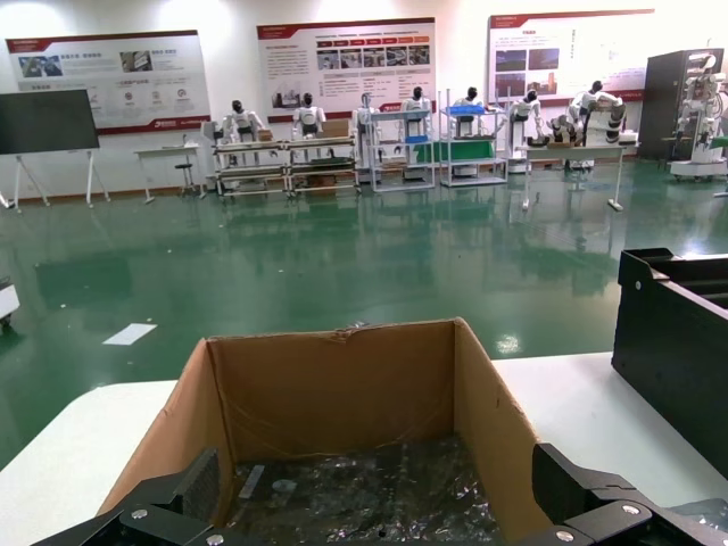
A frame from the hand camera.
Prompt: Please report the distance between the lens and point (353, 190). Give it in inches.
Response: It's about 263.6 in away.

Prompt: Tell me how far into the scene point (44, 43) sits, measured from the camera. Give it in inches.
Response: About 248.5 in.

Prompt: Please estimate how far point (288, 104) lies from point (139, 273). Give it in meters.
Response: Roughly 4.201 m.

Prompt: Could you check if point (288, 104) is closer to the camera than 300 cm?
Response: No.

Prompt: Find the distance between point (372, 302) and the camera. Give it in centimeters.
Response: Maybe 279.2 cm.

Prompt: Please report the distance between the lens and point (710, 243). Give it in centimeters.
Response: Depth: 346.5 cm.

